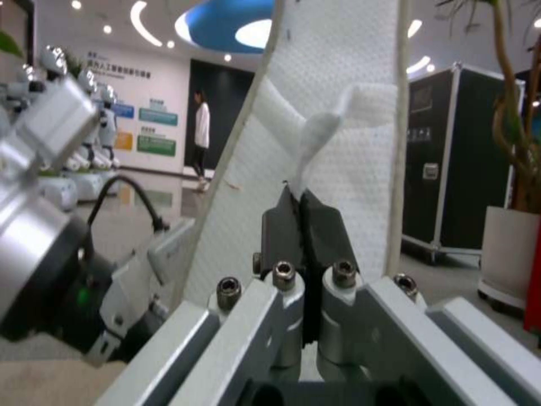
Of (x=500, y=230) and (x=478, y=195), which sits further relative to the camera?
(x=478, y=195)

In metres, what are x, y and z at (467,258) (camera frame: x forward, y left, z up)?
(2.400, -1.773, -0.377)

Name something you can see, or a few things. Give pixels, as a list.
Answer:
- slipper fabric (332, 119)

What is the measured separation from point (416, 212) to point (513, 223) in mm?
1007

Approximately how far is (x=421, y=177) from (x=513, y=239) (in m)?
1.043

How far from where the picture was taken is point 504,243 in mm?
1592

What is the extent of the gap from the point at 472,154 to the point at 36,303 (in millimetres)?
2910

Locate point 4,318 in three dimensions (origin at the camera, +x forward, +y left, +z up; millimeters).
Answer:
(136, 135, -44)

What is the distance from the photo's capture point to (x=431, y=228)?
236.1 centimetres

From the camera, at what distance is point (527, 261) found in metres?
1.502

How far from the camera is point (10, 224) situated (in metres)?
0.137

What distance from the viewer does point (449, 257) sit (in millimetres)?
2349

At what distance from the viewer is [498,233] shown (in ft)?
5.311

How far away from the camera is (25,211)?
0.465ft

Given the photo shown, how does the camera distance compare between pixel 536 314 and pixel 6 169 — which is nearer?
pixel 6 169

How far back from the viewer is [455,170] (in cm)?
230.4

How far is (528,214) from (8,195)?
207.5cm
